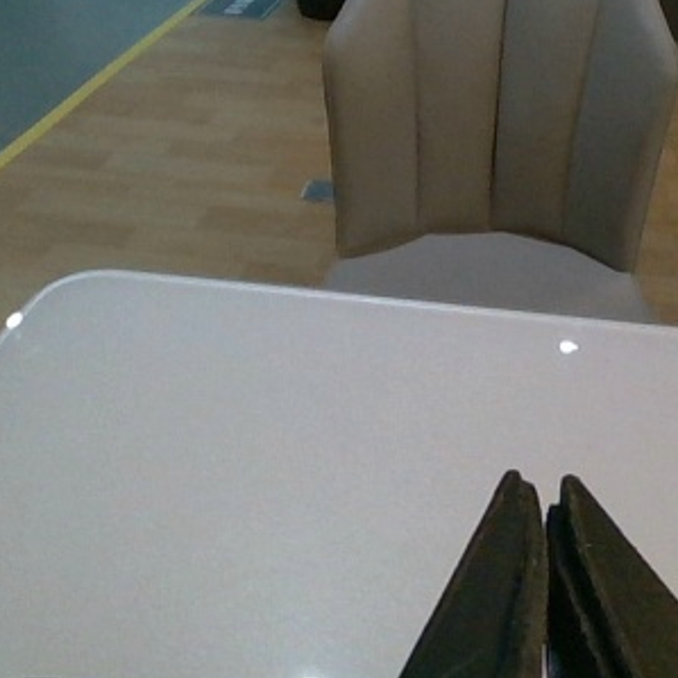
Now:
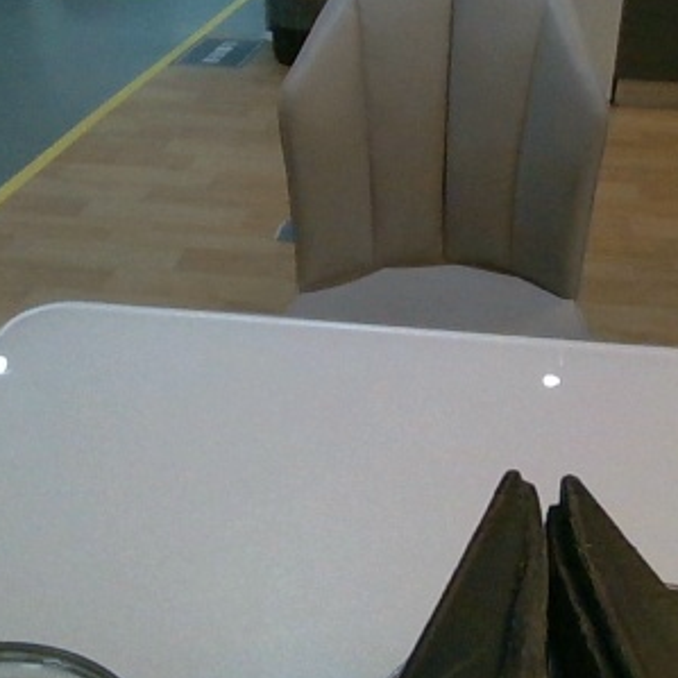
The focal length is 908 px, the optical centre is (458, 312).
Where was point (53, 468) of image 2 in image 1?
[96, 462]
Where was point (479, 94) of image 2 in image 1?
[536, 49]
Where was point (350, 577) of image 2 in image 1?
hidden
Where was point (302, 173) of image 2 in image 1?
[345, 131]
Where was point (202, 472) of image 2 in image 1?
[266, 471]
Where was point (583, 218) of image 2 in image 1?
[644, 186]
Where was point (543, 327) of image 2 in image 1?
[598, 302]
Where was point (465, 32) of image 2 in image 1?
out of view
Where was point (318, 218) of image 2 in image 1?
[360, 180]
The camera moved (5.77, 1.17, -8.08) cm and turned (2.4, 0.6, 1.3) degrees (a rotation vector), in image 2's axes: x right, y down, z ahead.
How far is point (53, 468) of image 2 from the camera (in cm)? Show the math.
In image 1: (96, 462)
Lens distortion: small
With the camera's turn undone = (96, 462) rotated by (-2.4, -0.6, -1.3) degrees = (86, 511)
Parallax in y = 511 - 468 = 43 px
Pixels from centre = 511 - 312 = 199 px
Depth = (focal length × move down - pixels from centre × move ahead) / parallax = (908 × 1.17 - 199 × (-8.08)) / 43 = (1062.36 - (-1607.92)) / 43 = 2670.28 / 43 = 62.1 cm
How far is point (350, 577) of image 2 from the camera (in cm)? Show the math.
In image 1: hidden, so can't triangulate
Depth by eye ≈ 54.7 cm
